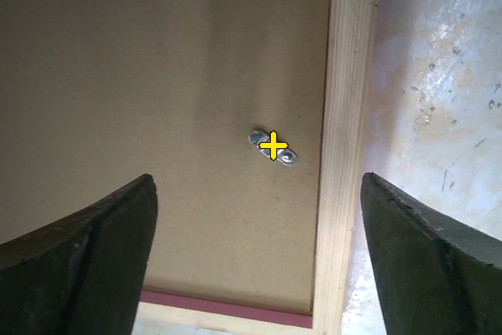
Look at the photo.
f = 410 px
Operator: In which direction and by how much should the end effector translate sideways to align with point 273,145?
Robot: Right: 0.2 in
